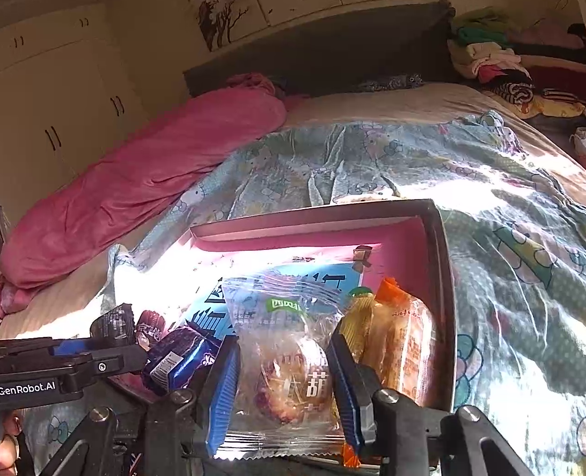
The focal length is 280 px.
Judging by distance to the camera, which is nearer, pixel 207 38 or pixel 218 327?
pixel 218 327

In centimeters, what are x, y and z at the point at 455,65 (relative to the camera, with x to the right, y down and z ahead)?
(100.7, -111.4, 130.1)

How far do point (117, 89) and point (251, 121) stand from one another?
2.292m

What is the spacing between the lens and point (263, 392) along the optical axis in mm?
103

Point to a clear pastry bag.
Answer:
[284, 362]

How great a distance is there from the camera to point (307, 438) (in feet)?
0.326

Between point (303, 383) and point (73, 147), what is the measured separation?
2.663 metres

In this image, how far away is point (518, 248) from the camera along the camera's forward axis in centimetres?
17.9

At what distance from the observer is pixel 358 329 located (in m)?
0.151

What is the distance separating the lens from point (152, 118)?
2.542 m

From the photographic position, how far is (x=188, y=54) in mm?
2071

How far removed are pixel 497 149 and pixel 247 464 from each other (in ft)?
1.816

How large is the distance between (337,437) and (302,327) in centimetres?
5.3

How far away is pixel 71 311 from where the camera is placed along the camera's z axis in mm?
358

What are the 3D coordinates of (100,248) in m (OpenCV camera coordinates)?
(-0.458, 0.013, 0.559)

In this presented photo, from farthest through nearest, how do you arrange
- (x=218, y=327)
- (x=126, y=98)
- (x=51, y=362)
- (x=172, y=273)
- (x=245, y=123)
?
(x=126, y=98) → (x=245, y=123) → (x=172, y=273) → (x=218, y=327) → (x=51, y=362)

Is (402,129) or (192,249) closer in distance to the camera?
(192,249)

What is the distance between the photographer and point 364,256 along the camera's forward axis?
247 millimetres
